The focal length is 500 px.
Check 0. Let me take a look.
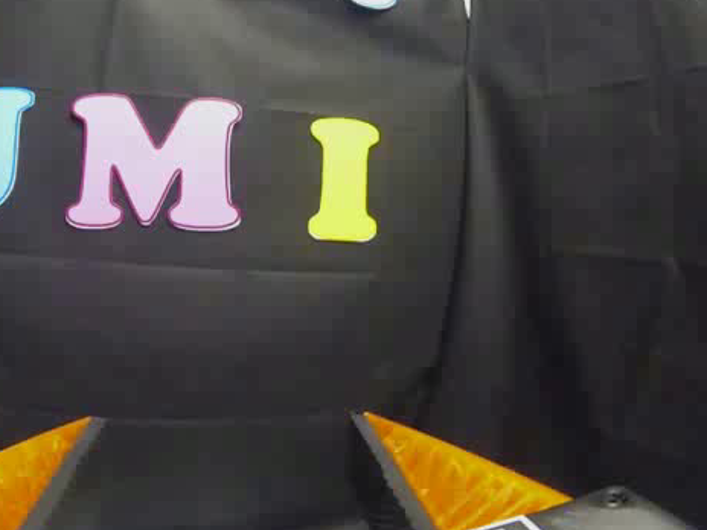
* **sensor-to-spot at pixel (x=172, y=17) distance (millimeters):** 907
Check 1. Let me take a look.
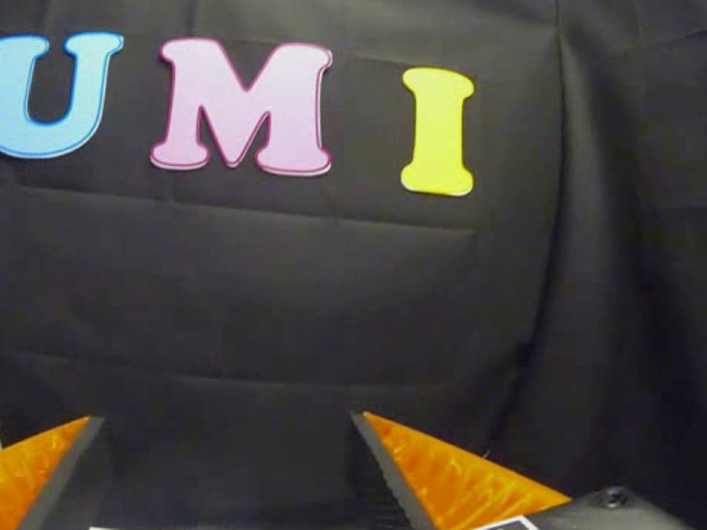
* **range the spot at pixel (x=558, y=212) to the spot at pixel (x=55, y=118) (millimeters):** 1110
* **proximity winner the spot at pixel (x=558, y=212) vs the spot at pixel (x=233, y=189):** spot at pixel (x=233, y=189)
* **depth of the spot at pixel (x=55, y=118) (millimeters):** 817
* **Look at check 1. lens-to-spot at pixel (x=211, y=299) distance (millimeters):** 903
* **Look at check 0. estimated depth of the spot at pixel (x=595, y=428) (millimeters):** 834
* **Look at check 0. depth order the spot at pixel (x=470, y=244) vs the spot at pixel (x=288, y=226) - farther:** spot at pixel (x=470, y=244)
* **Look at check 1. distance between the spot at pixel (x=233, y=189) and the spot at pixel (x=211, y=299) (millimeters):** 242
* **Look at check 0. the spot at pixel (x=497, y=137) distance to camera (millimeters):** 1130
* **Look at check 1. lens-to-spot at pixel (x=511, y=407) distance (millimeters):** 1117
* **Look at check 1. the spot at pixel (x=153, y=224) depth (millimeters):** 869
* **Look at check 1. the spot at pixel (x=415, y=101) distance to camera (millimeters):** 997
